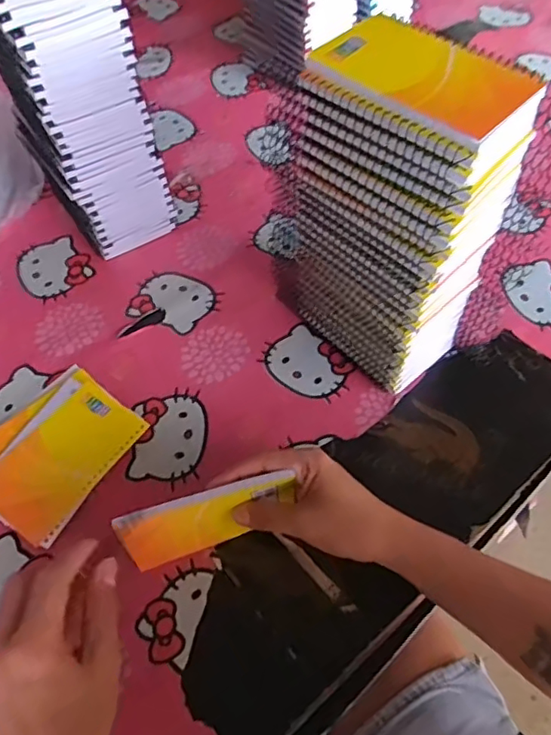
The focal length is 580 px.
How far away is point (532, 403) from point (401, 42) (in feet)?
1.105

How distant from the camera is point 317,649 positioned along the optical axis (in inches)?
17.35

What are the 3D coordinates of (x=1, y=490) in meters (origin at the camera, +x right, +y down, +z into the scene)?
(-0.229, 0.103, 0.496)

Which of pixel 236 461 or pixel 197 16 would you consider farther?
pixel 197 16

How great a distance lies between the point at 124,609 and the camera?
45.2cm

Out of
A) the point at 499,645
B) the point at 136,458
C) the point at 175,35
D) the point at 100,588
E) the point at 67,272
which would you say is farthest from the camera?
the point at 175,35

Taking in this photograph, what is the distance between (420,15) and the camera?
3.163ft

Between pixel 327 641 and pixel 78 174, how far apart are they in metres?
0.464

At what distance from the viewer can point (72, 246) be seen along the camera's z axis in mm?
665

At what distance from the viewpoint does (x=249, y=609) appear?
454mm

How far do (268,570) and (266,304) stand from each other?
0.269m

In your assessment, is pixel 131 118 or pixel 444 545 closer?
pixel 444 545

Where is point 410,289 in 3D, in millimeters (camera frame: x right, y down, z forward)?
(100, -57, 428)

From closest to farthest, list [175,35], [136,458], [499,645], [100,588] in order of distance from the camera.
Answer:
[100,588], [499,645], [136,458], [175,35]

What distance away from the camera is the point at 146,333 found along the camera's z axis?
23.51 inches

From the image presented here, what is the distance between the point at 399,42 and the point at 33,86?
0.963 feet

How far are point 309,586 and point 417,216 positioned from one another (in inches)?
11.45

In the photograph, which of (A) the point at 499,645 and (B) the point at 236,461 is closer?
(A) the point at 499,645

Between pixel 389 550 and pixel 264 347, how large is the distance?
0.788 feet

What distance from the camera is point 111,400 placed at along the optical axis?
537 millimetres

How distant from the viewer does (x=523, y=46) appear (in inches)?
34.70

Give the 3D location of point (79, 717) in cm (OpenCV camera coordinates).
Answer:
(-11.0, 19.7, 33.4)

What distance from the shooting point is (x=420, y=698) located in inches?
22.40
